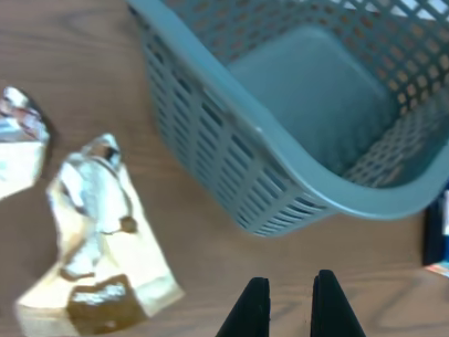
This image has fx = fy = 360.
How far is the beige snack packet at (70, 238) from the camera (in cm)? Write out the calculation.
Actual size ~ 17.2 cm
Opposite edges: (48, 189), (111, 331)
Apparent size = sqrt((111 - 48)**2 + (331 - 189)**2) = 155 px
Depth = focal length * actual size / apparent size = 360 * 17.2 / 155 = 39.9 cm
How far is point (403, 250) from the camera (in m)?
0.531
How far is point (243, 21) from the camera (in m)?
0.475
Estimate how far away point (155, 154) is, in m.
0.476
